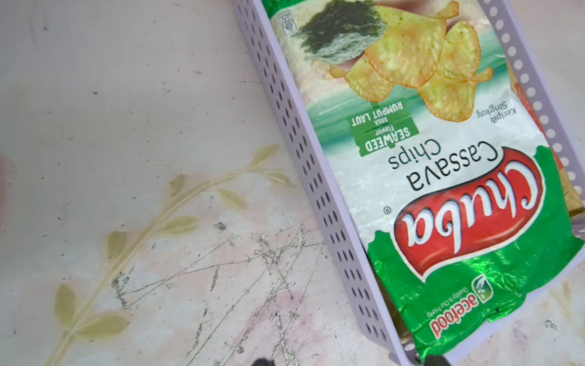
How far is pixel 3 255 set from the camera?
25.2 cm

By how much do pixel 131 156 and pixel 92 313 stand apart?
10.8 cm

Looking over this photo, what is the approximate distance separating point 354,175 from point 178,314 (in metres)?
0.162

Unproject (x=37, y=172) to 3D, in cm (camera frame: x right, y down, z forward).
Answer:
(-17.6, -0.6, 26.8)

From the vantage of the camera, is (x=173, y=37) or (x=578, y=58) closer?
(x=173, y=37)

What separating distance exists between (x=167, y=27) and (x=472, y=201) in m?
0.294

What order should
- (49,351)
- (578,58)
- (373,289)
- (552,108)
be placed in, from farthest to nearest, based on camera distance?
(578,58) → (552,108) → (49,351) → (373,289)

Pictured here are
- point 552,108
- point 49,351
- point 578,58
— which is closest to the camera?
point 49,351

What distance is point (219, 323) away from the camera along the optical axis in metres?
0.261

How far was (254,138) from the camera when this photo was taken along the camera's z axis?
0.991 ft

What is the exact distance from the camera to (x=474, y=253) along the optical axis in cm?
21.9

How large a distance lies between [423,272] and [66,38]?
32.3 centimetres

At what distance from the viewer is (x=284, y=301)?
272mm

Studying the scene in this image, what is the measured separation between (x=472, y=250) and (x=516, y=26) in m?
0.235

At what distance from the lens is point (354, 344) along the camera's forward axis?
0.892ft

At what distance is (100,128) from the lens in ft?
0.927

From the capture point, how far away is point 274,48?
0.766ft

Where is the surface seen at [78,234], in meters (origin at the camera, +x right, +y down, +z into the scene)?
(-0.148, 0.035, 0.262)

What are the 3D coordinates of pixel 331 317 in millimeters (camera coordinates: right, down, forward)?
(35, 108, 275)

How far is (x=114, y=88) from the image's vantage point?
0.958 ft

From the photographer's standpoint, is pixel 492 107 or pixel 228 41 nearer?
pixel 492 107

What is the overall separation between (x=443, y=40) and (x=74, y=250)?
316 millimetres

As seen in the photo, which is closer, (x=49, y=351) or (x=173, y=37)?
(x=49, y=351)
